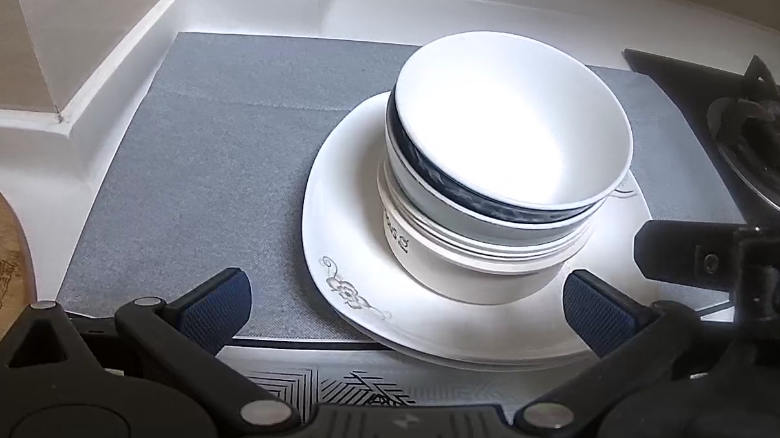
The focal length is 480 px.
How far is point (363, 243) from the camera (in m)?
0.271
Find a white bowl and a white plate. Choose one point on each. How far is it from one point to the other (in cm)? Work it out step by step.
White bowl: pixel (508, 114), depth ≈ 26.0 cm
White plate: pixel (357, 274), depth ≈ 24.9 cm
Gap in the image plane ≈ 11.8 cm
Depth gap = 26.0 - 24.9 = 1.1 cm
Straight-line distance = √(gap in the image plane² + depth gap²) = √(11.8² + 1.1²) = 11.9 cm
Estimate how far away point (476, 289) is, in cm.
24.2
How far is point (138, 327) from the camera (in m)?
0.080
